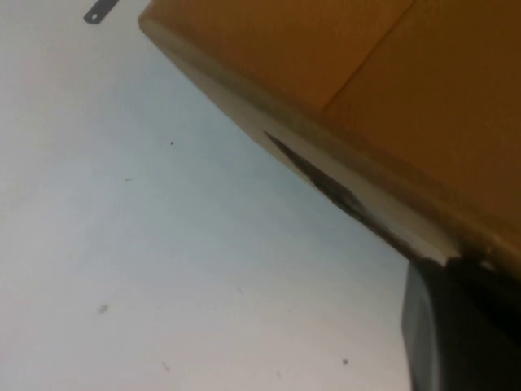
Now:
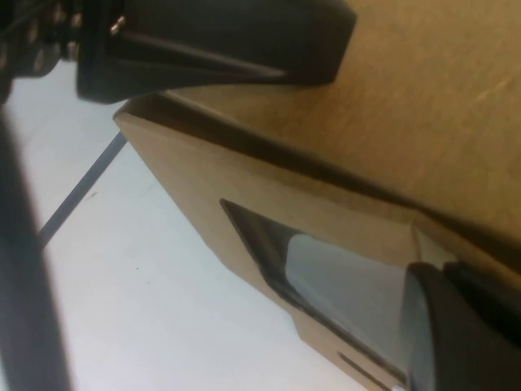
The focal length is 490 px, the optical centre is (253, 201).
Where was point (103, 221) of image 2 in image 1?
out of view
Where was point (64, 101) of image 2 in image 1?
out of view
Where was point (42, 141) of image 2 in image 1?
out of view
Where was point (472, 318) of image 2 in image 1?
on the gripper
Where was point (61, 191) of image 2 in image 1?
out of view
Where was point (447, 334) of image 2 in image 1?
on the gripper
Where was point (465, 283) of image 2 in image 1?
on the gripper
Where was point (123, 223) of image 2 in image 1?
out of view
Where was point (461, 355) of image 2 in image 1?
on the gripper
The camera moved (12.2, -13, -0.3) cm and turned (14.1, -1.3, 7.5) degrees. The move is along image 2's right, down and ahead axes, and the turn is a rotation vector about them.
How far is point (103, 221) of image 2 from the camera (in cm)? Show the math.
Match in image 1: out of view, so can't triangulate
Depth ≈ 61.2 cm
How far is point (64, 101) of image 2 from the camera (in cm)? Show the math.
Match in image 1: out of view, so can't triangulate
Depth ≈ 83.5 cm
